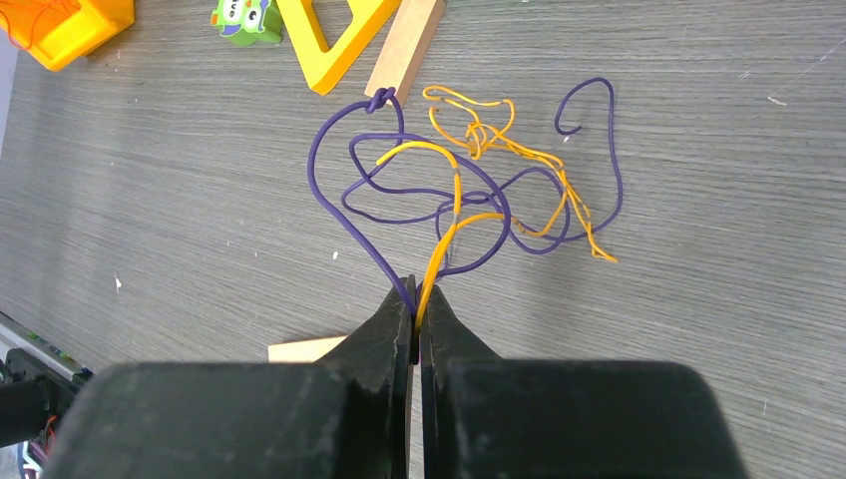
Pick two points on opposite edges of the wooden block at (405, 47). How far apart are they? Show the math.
Real span ≈ 2.8 cm
Endpoints: (386, 40), (424, 55)
Span in pixels = √((424 - 386)² + (55 - 40)²) = 41 px
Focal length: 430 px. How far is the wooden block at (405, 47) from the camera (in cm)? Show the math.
Distance from the camera = focal length × real span / span in pixels = 430 × 2.8 / 41 = 29.4 cm
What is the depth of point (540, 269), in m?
0.247
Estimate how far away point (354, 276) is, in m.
0.304
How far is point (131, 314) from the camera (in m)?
0.423
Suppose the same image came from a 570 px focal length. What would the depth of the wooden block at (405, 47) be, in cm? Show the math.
Distance from the camera = focal length × real span / span in pixels = 570 × 2.8 / 41 = 38.9 cm
